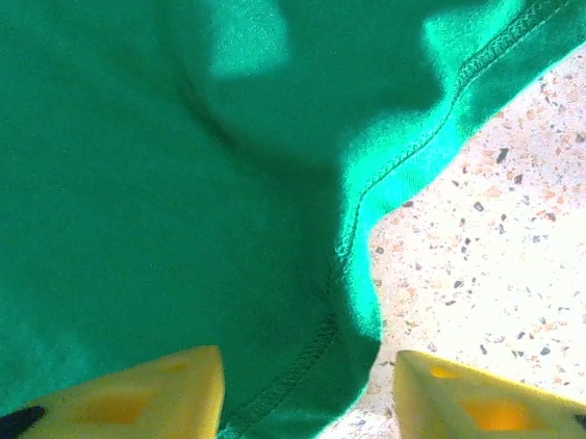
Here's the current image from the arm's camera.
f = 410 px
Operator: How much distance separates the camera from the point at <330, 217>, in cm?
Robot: Somewhere near 12 centimetres.
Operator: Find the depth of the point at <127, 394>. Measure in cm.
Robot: I'd say 7 centimetres.
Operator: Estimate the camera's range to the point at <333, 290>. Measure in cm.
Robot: 12 centimetres.
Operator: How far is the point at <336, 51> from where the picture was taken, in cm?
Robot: Its depth is about 13 centimetres.
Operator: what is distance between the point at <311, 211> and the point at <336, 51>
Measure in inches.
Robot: 2 inches or so.
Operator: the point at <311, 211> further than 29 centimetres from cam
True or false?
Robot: False.
